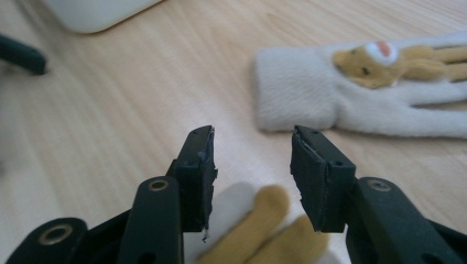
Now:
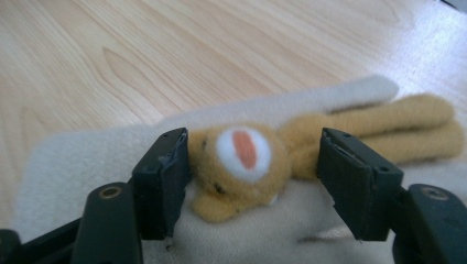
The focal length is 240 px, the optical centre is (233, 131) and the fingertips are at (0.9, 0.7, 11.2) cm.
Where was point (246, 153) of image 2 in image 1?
[385, 49]
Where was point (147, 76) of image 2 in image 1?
[298, 29]
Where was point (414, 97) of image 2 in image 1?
out of view
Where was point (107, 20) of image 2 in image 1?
out of view
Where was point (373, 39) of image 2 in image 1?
[461, 10]
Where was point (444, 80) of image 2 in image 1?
out of view
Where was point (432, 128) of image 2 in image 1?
out of view
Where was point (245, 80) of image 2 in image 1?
[362, 33]
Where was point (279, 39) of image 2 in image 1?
[385, 10]
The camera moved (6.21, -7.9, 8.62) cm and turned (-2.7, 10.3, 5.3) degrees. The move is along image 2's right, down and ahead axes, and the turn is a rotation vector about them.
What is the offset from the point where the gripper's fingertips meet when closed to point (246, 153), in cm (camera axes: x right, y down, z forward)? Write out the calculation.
In image 1: (385, 49)
Lens distortion: small
With the camera's turn undone = (385, 49) rotated by (2.7, -10.3, -5.3) degrees = (324, 33)
Disparity in y = 33 - 153 = -120 px
Pixels from centre = 33 - 131 = -98 px
Depth = (focal length * move down - pixels from centre * move ahead) / disparity = (240 * (-7.9) - (-98) * 8.62) / (-120) = (-1896 - (-844.76)) / (-120) = -1051.24 / (-120) = 8.8 cm
Right of the camera = (x - centre x) * depth / focal length = (246 - 233) * 8.8 / 240 = 0.5 cm
Down from the camera = (y - centre y) * depth / focal length = (153 - 131) * 8.8 / 240 = 0.8 cm
Offset = (right, down, depth) - fingertips = (0.5, 0.8, 8.8) - (0.9, 0.7, 11.2) = (-0.4, 0.1, -2.4) cm
Between the fingers? yes
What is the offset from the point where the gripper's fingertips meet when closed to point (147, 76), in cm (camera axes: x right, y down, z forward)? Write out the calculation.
In image 1: (298, 29)
Lens distortion: small
With the camera's turn undone = (298, 29) rotated by (2.7, -10.3, -5.3) degrees = (244, 15)
Disparity in x = 244 - 147 = 97 px
Pixels from centre = 244 - 233 = 11 px
Depth = (focal length * move right - pixels from centre * move ahead) / disparity = (240 * 6.21 - 11 * 8.62) / 97 = (1490.4 - 94.82) / 97 = 1395.58 / 97 = 14.4 cm
Right of the camera = (x - centre x) * depth / focal length = (147 - 233) * 14.4 / 240 = -5.2 cm
Down from the camera = (y - centre y) * depth / focal length = (76 - 131) * 14.4 / 240 = -3.3 cm
Offset = (right, down, depth) - fingertips = (-5.2, -3.3, 14.4) - (0.9, 0.7, 11.2) = (-6.1, -4.0, 3.2) cm
Between the fingers? no
